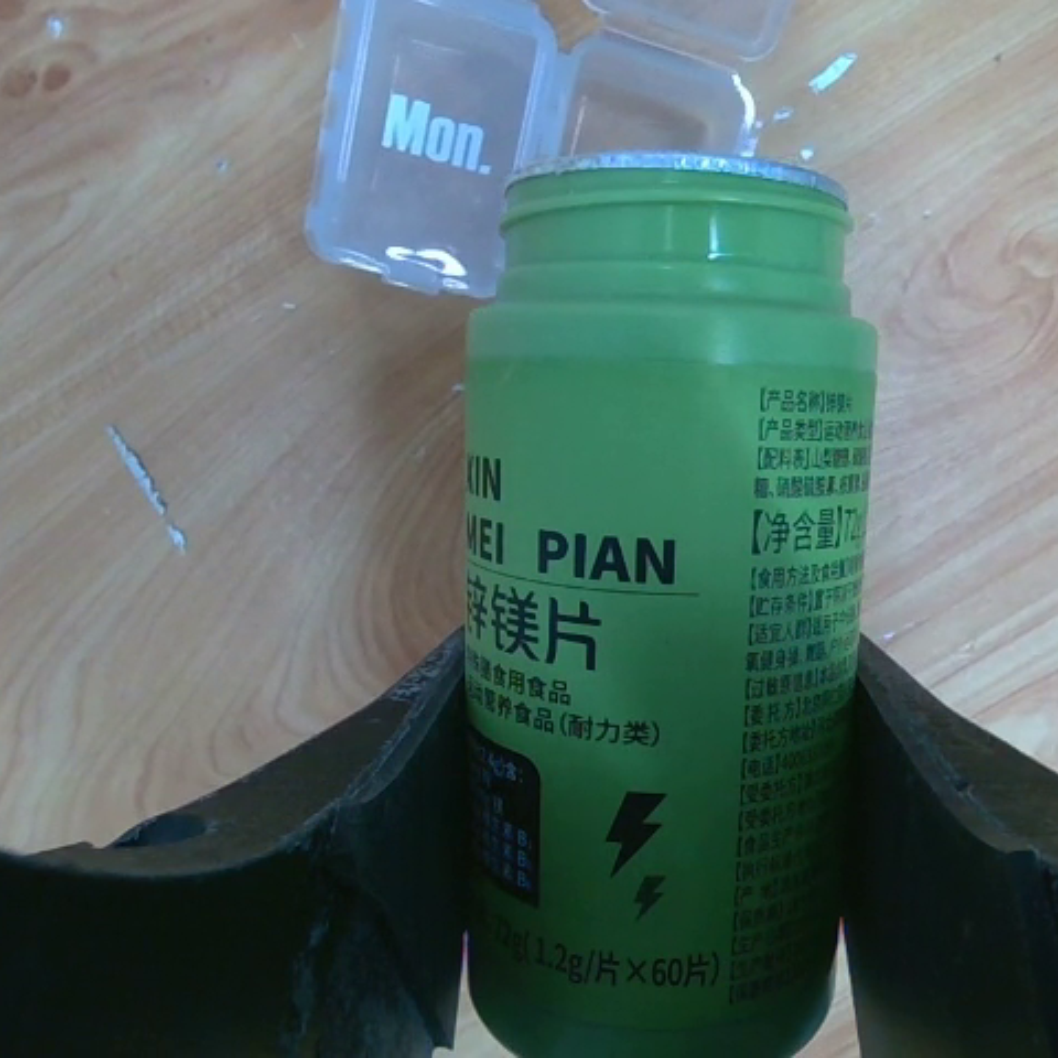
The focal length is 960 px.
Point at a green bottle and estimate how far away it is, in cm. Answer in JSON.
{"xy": [671, 353], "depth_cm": 9.3}
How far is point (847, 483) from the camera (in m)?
0.105
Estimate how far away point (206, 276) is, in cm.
15.0
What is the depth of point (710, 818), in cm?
10.1
